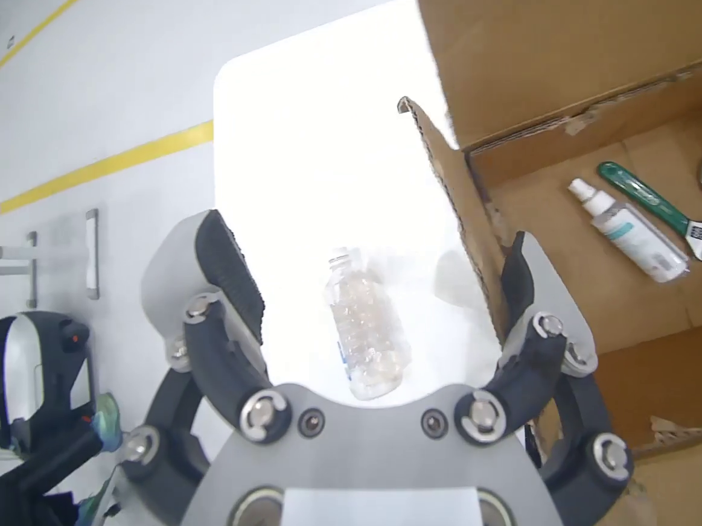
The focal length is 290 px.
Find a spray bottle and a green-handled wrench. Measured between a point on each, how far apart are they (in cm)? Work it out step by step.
Spray bottle: at (618, 220), depth ≈ 29.3 cm
Green-handled wrench: at (685, 224), depth ≈ 29.0 cm
Offset in the image plane ≈ 8.1 cm
Depth offset = 29.3 - 29.0 = 0.3 cm
Total distance = √(offset in the image plane² + depth offset²) = √(8.1² + 0.3²) = 8.1 cm
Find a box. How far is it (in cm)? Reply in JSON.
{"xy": [620, 78], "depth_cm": 18.0}
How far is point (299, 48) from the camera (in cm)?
46.0
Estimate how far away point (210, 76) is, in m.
1.319
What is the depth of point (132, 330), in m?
1.332
